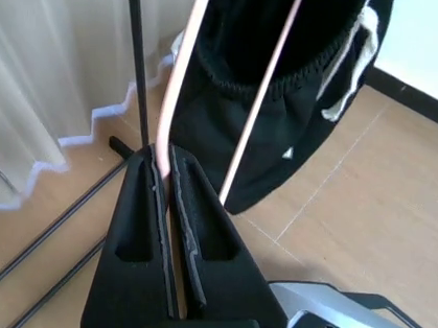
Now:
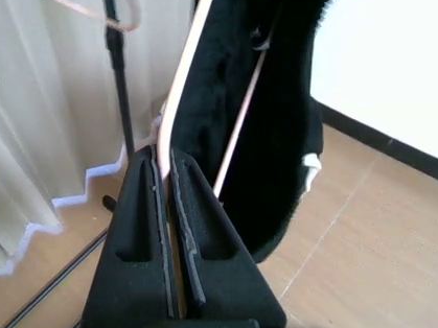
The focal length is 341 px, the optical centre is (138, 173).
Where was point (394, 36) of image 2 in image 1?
out of view
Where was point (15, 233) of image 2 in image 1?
[22, 170]
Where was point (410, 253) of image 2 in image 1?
[407, 198]
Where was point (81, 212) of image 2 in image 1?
[87, 152]
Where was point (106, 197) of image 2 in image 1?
[112, 138]
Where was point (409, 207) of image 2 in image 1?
[412, 154]
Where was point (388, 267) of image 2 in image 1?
[384, 211]
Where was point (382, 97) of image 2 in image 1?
[400, 39]
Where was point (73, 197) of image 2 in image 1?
[79, 137]
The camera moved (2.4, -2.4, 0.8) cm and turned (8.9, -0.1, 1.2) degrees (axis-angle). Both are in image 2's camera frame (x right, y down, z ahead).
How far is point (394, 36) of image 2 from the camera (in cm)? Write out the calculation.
In image 1: out of view, so can't triangulate
Depth by eye ~ 115.1 cm
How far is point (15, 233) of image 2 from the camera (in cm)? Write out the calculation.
In image 1: (22, 170)
Lens distortion: small
With the camera's turn undone = (22, 170) rotated by (-8.9, 0.1, -1.2) degrees = (22, 226)
Parallax in x = 22 - 15 = 7 px, too small to triangulate
Depth by eye ~ 117.6 cm
